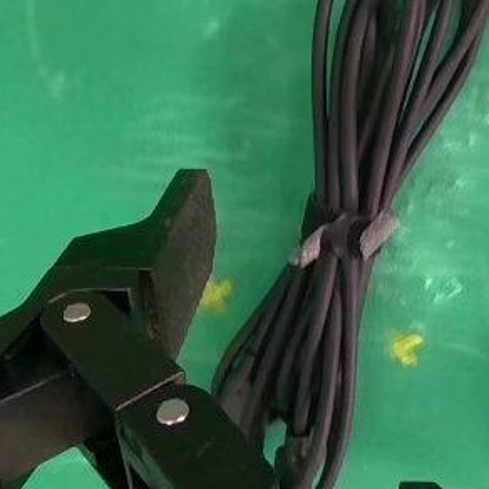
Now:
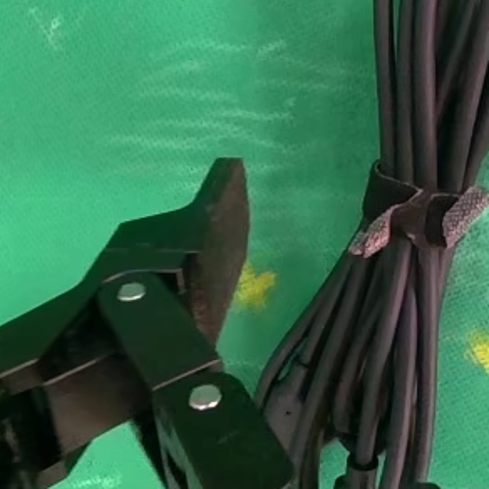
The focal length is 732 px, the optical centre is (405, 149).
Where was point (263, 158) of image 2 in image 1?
[226, 189]
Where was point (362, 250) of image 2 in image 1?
[299, 261]
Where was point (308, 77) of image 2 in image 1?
[262, 125]
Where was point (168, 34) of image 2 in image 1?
[150, 89]
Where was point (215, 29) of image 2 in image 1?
[188, 86]
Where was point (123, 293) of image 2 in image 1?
on the gripper
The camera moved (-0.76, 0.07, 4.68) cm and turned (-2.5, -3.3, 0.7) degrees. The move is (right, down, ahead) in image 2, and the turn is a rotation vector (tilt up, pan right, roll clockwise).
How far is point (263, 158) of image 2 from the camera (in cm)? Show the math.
Match in image 1: (226, 189)
Lens distortion: small
Corrected for the turn = (226, 189) rotated by (2.5, 3.3, -0.7) degrees = (271, 159)
Disparity in x = 271 - 263 = 8 px, too small to triangulate
Depth by eye ~ 17.4 cm
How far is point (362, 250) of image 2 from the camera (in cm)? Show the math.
Match in image 1: (299, 261)
Lens distortion: small
Corrected for the turn = (299, 261) rotated by (2.5, 3.3, -0.7) degrees = (343, 229)
Disparity in y = 229 - 250 = -21 px
Pixels from centre = 229 - 149 = 80 px
Depth = (focal length * move down - pixels from centre * move ahead) / disparity = (732 * 0.07 - 80 * 4.68) / (-21) = (51.24 - 374.4) / (-21) = -323.16 / (-21) = 15.4 cm
